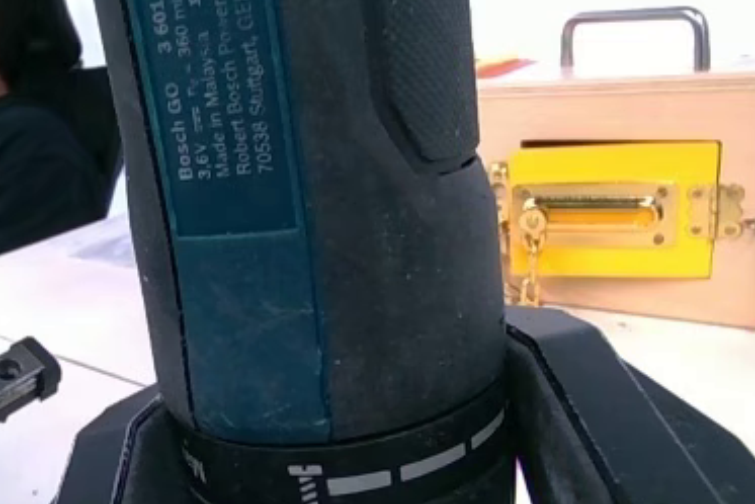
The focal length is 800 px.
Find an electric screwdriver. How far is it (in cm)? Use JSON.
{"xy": [284, 1], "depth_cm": 6.2}
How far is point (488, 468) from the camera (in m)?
0.081
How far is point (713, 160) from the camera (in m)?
0.340
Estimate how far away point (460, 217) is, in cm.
7.2
